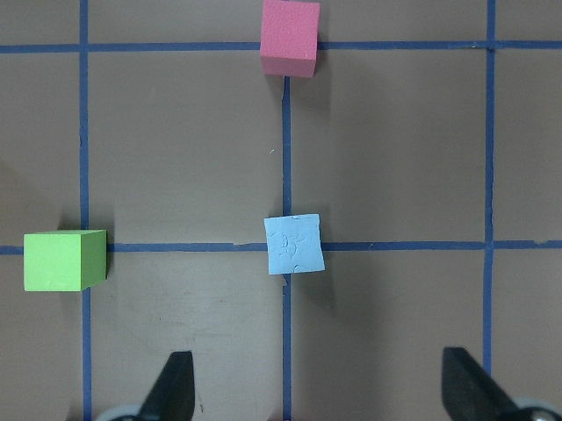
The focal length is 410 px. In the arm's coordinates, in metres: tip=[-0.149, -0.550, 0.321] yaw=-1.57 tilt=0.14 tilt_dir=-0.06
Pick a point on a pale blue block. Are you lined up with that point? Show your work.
Pale blue block: at (293, 236)
Going straight down, the gripper lands at: (295, 274)
Gap right in the image: about -0.001 m
Gap up in the image: about 0.040 m
Image right, in the arm's axes = (cos(yaw), sin(yaw)) = (cos(-1.57), sin(-1.57)) = (0.001, -1.000)
Image up, in the arm's axes = (-sin(yaw), cos(yaw)) = (1.000, 0.001)
Move = gap right * image right + gap up * image up = -0.001 * (0.001, -1.000) + 0.040 * (1.000, 0.001) = (0.040, 0.001) m
Goal = tip + move = (-0.149, -0.550) + (0.040, 0.001) = (-0.109, -0.549) m
Length of the move = sqrt(0.040^2 + 0.001^2) = 0.040 m
Lined up (within 0.02 m)? 0.040 >= 0.02, so no
